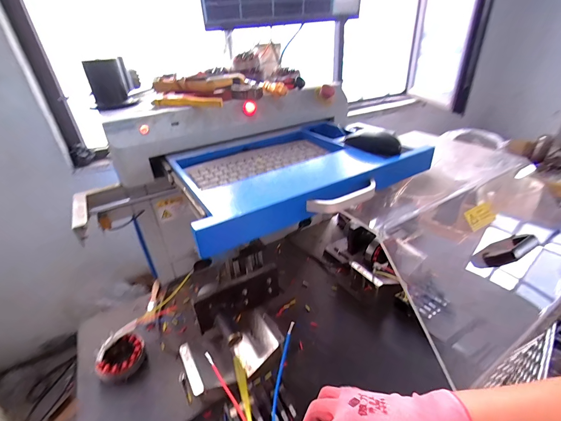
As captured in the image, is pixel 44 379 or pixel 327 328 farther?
pixel 44 379

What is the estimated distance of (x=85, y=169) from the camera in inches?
48.55

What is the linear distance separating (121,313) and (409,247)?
76.6 cm

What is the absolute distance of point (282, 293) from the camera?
72.6 centimetres

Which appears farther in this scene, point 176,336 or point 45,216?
point 45,216

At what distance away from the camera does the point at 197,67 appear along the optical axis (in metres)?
1.267

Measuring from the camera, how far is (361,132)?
0.571m

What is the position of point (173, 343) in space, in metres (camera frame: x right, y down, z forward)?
(-0.237, 0.293, 0.632)

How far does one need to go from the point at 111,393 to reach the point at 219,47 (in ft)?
3.873

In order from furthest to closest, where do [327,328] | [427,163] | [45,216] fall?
[45,216] → [327,328] → [427,163]

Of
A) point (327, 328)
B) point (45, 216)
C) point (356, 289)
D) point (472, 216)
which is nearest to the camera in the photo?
point (472, 216)

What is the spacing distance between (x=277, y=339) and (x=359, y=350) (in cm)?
17.6

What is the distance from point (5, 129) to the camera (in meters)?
1.072

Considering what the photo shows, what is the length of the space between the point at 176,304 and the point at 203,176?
1.203 ft

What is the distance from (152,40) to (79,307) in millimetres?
1179

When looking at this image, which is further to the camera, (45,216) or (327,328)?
(45,216)

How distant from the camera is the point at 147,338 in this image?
0.639m

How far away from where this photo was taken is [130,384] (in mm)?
567

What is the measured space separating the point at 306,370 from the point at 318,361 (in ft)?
0.103

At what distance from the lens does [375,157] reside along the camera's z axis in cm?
53.7

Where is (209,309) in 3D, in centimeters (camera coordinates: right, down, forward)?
(-14.4, 20.0, 57.9)

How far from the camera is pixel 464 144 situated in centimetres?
154.4

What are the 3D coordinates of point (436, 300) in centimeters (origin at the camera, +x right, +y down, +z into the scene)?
(35.7, 20.6, 65.7)
